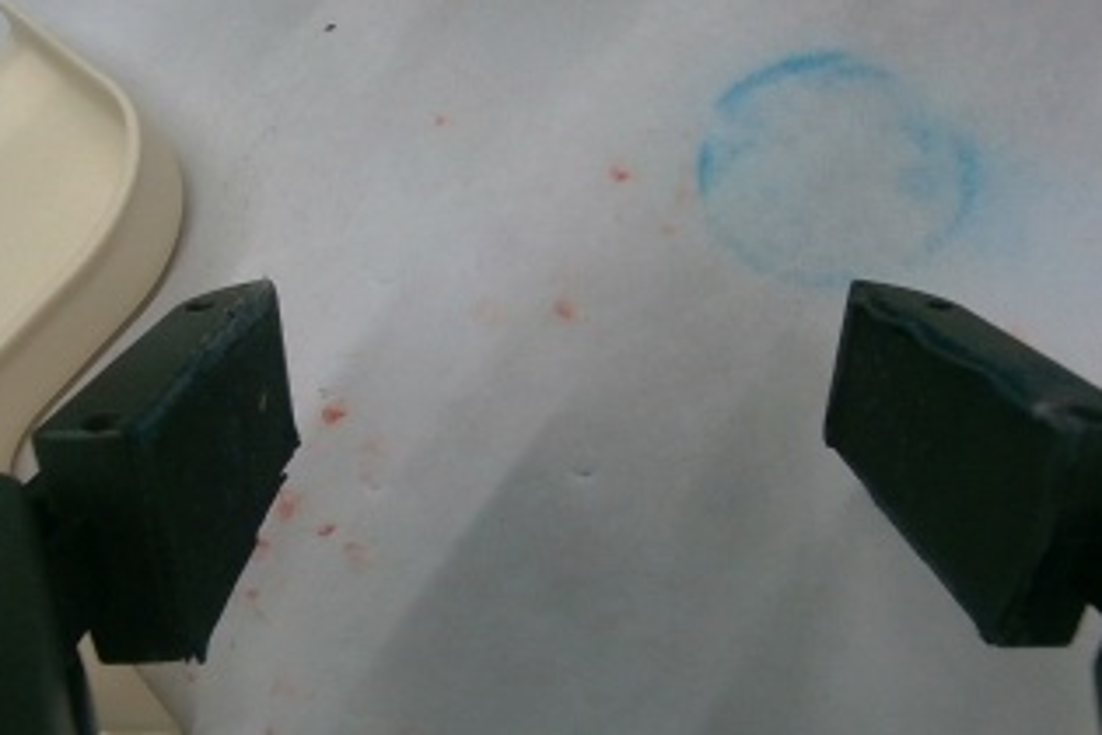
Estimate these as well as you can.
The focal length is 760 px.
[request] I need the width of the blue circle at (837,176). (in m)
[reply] 0.045 metres
